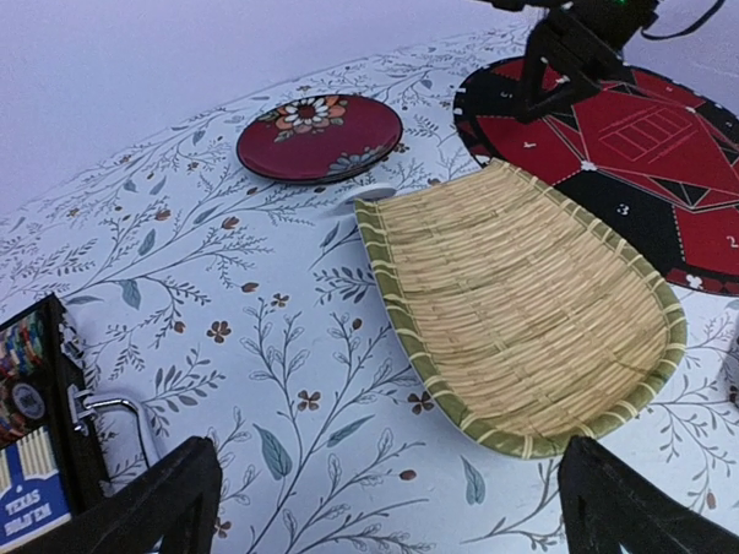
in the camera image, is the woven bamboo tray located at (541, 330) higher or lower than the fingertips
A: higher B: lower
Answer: A
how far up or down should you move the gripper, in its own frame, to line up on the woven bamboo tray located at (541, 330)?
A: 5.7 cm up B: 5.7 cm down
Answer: B
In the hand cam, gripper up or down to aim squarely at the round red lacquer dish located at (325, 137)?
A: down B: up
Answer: B
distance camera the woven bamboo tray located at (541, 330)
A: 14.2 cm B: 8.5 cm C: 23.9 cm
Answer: C
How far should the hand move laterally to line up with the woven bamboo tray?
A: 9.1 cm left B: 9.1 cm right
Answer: B
